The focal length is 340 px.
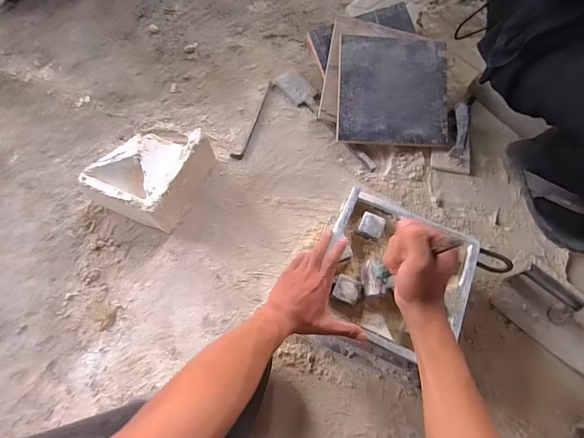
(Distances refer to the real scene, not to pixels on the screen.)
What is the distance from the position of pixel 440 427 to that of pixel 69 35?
114.0 cm

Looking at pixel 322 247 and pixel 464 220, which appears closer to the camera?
pixel 322 247

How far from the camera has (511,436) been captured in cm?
56.7

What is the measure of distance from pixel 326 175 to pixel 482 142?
0.381 meters

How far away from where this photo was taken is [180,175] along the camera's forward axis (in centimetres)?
62.9

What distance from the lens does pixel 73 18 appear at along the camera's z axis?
90.1cm

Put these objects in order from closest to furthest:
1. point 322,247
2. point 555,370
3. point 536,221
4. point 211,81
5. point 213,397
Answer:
point 213,397
point 322,247
point 555,370
point 536,221
point 211,81

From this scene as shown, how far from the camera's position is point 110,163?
63.8 cm

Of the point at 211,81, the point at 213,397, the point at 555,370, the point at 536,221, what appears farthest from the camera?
the point at 211,81

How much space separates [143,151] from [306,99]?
39.0cm

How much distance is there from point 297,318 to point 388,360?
0.232 meters

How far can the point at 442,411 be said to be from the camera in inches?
12.68

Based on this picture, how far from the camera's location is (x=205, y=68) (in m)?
0.863

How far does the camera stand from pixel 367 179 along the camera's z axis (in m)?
0.744

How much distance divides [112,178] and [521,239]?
2.708 feet

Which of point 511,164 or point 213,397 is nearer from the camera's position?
point 213,397

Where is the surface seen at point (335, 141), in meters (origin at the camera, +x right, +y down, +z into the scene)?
(0.099, -0.178, 0.780)

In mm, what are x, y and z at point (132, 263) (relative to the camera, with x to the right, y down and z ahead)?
(-312, 87, 646)

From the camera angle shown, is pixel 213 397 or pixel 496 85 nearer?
pixel 213 397

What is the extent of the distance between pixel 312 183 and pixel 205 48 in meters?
0.482

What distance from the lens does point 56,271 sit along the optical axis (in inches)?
24.89

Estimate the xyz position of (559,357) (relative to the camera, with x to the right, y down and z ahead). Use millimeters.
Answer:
(491, 255, 625)

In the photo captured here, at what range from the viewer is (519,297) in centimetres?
64.9
